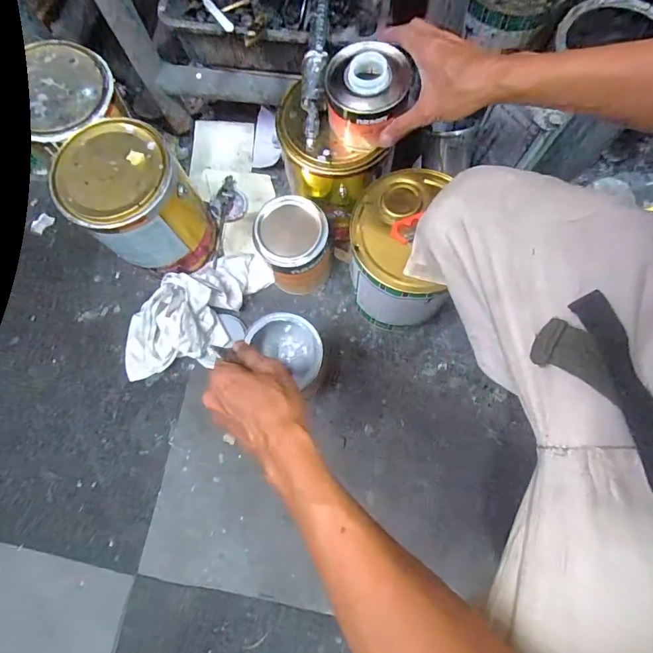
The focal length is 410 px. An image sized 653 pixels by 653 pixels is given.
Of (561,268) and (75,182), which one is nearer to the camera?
(561,268)

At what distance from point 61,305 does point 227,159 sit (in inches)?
15.33

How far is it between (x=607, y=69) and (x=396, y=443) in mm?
503

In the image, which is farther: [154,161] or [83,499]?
[83,499]

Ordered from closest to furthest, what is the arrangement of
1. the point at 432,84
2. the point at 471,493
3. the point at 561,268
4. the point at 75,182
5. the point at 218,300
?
the point at 561,268 < the point at 432,84 < the point at 75,182 < the point at 471,493 < the point at 218,300

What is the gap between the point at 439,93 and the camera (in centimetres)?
42.0

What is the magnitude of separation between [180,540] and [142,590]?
0.08 meters

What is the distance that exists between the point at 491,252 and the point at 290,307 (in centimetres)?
40.0

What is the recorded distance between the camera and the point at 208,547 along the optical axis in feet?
1.98

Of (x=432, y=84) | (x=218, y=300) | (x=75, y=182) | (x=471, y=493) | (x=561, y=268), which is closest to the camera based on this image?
(x=561, y=268)

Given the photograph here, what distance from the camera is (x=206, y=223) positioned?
687 mm

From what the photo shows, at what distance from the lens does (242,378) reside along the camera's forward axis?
0.36 metres

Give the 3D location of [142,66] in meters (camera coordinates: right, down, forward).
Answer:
(-0.278, -0.391, 0.621)

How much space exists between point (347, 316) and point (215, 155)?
15.25 inches

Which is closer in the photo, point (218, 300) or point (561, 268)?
point (561, 268)

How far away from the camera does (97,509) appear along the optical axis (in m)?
0.62

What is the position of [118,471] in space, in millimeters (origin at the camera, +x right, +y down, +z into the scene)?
(-320, 222, 634)

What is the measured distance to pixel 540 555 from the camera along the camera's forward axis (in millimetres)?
282

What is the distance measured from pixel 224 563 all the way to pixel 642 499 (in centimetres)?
52.8

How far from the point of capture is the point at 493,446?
620 millimetres

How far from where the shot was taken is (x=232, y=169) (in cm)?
74.6

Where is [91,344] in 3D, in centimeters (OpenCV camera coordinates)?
(-38.5, 2.9, 67.7)

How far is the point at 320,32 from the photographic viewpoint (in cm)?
52.3
